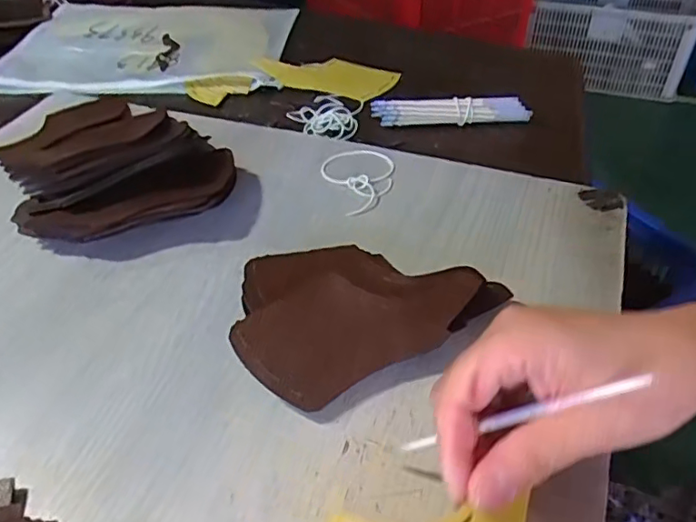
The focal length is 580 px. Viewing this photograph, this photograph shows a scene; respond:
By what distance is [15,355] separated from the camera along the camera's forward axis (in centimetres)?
35.5

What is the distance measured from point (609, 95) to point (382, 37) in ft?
6.337

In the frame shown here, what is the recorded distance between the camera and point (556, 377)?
0.780 ft

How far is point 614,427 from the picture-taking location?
0.767ft

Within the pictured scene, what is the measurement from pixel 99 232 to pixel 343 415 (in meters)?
0.219

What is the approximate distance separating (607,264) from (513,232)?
69 mm

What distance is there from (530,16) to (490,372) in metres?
2.372

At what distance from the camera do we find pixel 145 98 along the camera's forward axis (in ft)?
2.033

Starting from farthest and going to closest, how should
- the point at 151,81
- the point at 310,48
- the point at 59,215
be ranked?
the point at 310,48
the point at 151,81
the point at 59,215

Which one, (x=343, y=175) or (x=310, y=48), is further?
(x=310, y=48)

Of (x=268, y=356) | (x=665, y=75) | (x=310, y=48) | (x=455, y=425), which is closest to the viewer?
(x=455, y=425)

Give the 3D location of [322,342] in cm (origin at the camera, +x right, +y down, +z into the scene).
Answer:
(-1.5, 4.6, 32.5)

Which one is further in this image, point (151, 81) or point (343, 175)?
point (151, 81)

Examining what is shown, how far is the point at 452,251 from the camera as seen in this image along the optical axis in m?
0.423

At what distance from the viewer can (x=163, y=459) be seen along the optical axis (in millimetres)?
298

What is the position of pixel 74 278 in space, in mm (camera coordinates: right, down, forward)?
(-190, 12, 400)

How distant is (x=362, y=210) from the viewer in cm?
44.7

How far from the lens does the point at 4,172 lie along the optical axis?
1.635 ft

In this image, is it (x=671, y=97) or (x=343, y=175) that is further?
(x=671, y=97)

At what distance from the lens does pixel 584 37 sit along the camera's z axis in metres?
2.278

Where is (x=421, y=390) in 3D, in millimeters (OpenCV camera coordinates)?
(41, 72, 320)

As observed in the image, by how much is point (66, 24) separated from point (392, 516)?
76.7 centimetres

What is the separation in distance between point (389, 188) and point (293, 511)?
27.0 cm
